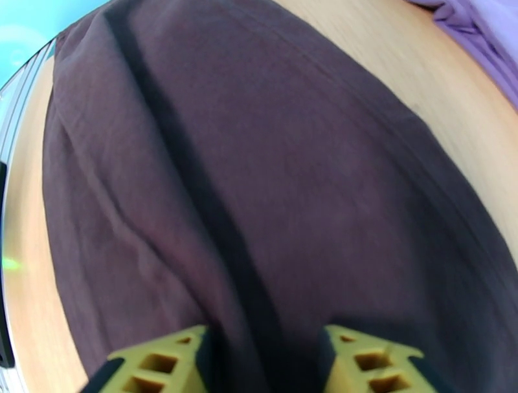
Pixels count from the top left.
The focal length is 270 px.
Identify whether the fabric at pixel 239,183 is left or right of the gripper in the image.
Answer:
Left for the fabric at pixel 239,183.
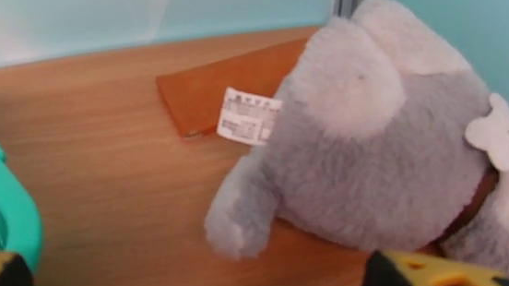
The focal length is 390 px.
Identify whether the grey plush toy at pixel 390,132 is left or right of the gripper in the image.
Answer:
Right for the grey plush toy at pixel 390,132.
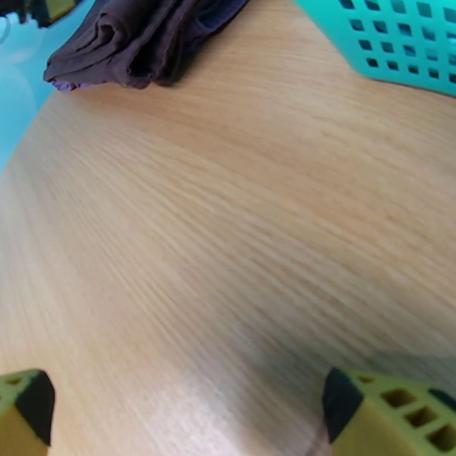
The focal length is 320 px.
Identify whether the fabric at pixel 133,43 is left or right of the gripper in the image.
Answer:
Left for the fabric at pixel 133,43.
